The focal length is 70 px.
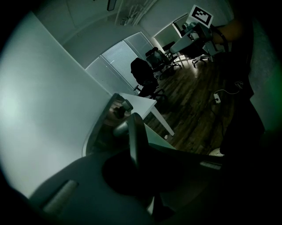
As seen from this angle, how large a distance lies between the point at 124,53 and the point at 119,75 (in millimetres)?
934

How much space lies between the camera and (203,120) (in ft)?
2.498

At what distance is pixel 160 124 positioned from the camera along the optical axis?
1.243 meters

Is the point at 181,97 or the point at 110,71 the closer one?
the point at 181,97

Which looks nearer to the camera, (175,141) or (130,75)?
(175,141)

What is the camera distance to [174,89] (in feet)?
5.135

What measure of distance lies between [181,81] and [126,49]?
2.467 m

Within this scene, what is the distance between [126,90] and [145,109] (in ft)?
7.712

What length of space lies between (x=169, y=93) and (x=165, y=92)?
168 mm

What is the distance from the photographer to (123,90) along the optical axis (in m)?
2.610

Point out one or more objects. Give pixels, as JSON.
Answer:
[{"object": "door handle", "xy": [135, 137]}]

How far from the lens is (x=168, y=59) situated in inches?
80.56

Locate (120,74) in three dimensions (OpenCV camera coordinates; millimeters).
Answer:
(-805, -1453, 2349)

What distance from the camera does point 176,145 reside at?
2.692 feet

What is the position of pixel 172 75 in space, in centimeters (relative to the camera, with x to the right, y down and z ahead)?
(111.6, -125.2, 206.9)

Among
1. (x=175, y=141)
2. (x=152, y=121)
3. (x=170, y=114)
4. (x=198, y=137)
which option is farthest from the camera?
(x=152, y=121)

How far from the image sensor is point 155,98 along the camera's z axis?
73.78 inches

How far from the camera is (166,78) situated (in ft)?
7.235
